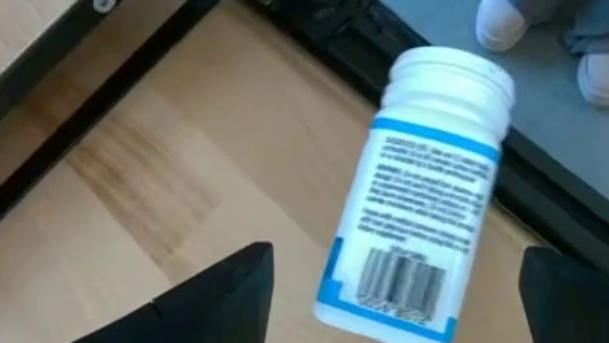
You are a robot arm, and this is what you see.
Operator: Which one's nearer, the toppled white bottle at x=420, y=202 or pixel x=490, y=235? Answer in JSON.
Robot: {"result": "toppled white bottle at x=420, y=202"}
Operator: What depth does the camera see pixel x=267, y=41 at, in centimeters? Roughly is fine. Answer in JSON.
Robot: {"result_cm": 22}
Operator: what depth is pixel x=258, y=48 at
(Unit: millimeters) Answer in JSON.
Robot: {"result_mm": 225}
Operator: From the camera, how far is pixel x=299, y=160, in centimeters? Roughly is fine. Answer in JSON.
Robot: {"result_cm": 21}
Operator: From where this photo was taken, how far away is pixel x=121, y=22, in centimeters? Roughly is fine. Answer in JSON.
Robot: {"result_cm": 22}
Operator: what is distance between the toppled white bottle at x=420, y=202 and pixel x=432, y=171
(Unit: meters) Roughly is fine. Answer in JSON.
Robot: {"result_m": 0.01}
